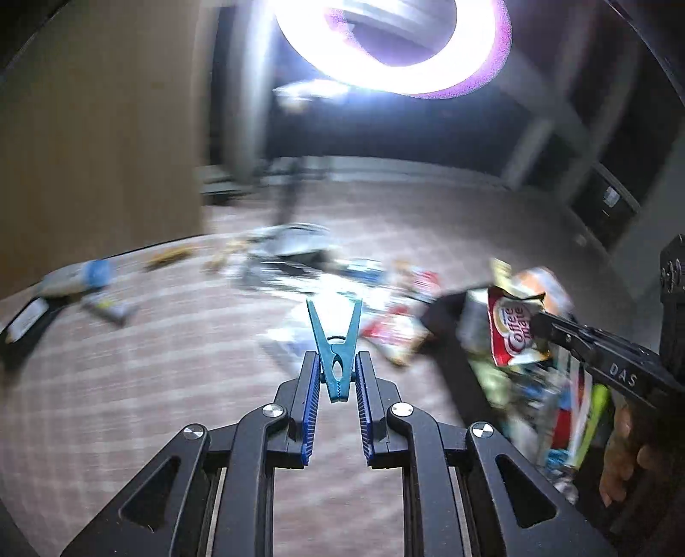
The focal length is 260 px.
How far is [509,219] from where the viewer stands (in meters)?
0.597

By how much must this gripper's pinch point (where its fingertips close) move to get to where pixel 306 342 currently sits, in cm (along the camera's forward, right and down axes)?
(13.1, -3.4, 1.9)

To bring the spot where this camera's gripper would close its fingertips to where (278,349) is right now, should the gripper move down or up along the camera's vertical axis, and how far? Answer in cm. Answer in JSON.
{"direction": "down", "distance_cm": 2.5}

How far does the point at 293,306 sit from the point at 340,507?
20.9 centimetres

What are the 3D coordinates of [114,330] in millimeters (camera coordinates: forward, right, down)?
(207, -246, 45)

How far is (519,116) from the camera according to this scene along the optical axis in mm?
557

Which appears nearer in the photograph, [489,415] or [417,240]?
[489,415]

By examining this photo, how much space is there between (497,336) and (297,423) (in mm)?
169

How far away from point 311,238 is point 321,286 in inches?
2.51

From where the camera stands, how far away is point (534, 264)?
1.608ft

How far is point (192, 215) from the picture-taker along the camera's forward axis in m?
0.294

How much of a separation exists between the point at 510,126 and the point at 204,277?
0.909 m

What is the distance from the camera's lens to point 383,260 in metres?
0.362

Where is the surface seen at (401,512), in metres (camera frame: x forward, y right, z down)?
(0.171, 0.055, 0.202)

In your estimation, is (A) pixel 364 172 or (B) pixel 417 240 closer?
(B) pixel 417 240

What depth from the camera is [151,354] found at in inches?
8.24

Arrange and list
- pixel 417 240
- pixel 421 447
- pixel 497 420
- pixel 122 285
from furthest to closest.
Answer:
pixel 417 240, pixel 122 285, pixel 497 420, pixel 421 447

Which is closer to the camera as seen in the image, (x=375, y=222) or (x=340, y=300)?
(x=340, y=300)

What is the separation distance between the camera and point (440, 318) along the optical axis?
26.2 cm

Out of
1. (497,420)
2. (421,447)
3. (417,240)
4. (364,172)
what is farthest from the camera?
(364,172)

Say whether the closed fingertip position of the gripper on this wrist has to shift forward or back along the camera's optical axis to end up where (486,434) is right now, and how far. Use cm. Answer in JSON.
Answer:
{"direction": "back", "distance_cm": 6.6}

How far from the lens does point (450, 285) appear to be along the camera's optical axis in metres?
0.363

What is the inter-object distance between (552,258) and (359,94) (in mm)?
637

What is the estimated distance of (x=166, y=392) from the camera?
19.3 cm

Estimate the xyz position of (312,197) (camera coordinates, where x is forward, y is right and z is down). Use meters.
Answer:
(0.419, -0.046, -0.151)

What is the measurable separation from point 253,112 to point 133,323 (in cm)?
32.4

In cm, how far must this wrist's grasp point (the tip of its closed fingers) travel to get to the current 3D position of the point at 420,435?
6.8
